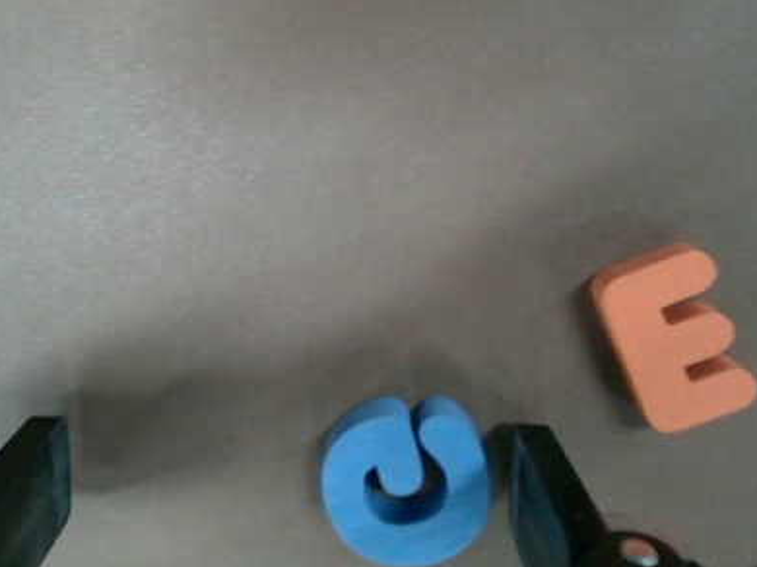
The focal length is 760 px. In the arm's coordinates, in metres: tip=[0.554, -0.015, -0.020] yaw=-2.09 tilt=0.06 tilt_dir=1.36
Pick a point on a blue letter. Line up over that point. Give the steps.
Blue letter: at (406, 478)
Where the gripper would land: (290, 459)
Offset right in the image ≈ 0.024 m
Offset up in the image ≈ 0.007 m, ignoring height (the point only appears below the landing spot because of the viewpoint)
Image right, in the arm's axes = (cos(yaw), sin(yaw)) = (cos(-2.09), sin(-2.09)) = (-0.496, -0.868)
Image up, in the arm's axes = (-sin(yaw), cos(yaw)) = (0.868, -0.496)
Move = offset right × image right + offset up × image up = 0.024 × (-0.496, -0.868) + 0.007 × (0.868, -0.496) = (-0.006, -0.024) m
Target = tip + move = (0.554, -0.015) + (-0.006, -0.024) = (0.548, -0.039) m
Distance to move = √((-0.006)² + (-0.024)²) = 0.025 m
Lined up before moving (within 0.02 m)? 0.025 ≥ 0.02, so no
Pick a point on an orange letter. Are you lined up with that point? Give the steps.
Orange letter: at (674, 338)
Where the gripper would land: (290, 459)
Offset right in the image ≈ 0.072 m
Offset up in the image ≈ 0.034 m
Image right, in the arm's axes = (cos(yaw), sin(yaw)) = (cos(-2.09), sin(-2.09)) = (-0.496, -0.868)
Image up, in the arm's axes = (-sin(yaw), cos(yaw)) = (0.868, -0.496)
Move = offset right × image right + offset up × image up = 0.072 × (-0.496, -0.868) + 0.034 × (0.868, -0.496) = (-0.006, -0.079) m
Target = tip + move = (0.554, -0.015) + (-0.006, -0.079) = (0.548, -0.094) m
Distance to move = √((-0.006)² + (-0.079)²) = 0.079 m
Lined up (within 0.02 m)? 0.079 ≥ 0.02, so no
